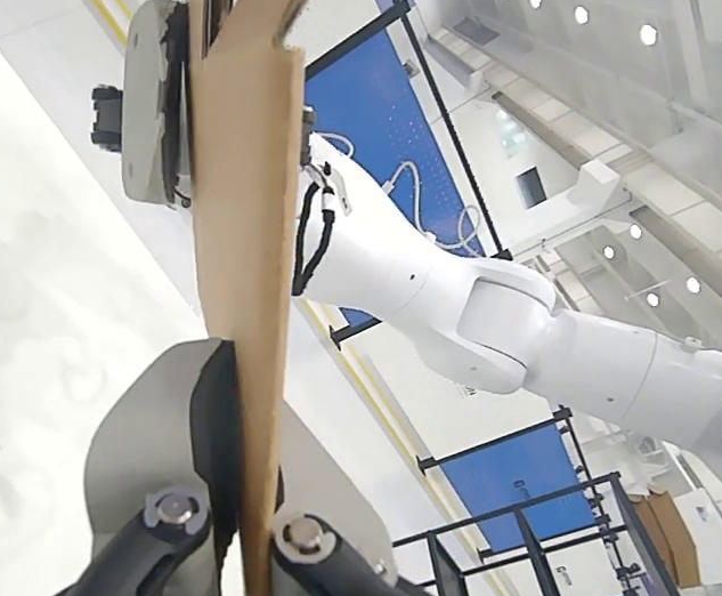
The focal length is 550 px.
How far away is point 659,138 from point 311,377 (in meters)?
4.295

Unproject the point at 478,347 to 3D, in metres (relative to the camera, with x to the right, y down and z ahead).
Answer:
(0.095, 0.042, 0.475)

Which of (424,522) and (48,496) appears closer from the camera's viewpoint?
(48,496)

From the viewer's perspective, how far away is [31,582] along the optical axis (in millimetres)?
270

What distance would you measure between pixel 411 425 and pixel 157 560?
392.3 cm

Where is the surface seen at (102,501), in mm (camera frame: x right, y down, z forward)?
(-47, 37, 89)

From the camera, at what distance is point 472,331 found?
47.8 cm

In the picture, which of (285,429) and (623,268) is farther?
(623,268)

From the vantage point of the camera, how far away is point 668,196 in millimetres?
5437

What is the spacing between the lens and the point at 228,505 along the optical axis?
0.103 m

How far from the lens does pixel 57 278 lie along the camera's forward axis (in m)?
0.426

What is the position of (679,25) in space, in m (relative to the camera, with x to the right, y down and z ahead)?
(2.336, -1.998, 4.757)

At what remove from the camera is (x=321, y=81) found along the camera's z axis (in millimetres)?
2881

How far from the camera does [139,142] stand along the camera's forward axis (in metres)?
0.175

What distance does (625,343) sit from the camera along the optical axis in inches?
20.23

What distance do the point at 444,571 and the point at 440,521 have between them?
193.1cm

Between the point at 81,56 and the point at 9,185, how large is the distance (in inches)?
80.16

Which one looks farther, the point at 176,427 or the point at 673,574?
the point at 673,574

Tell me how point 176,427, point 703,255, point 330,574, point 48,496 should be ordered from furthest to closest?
point 703,255, point 48,496, point 176,427, point 330,574

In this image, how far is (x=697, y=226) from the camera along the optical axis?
5.199m

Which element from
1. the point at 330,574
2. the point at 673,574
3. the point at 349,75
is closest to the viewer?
the point at 330,574

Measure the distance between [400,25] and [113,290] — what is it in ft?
8.629

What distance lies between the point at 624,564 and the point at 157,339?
426.8cm
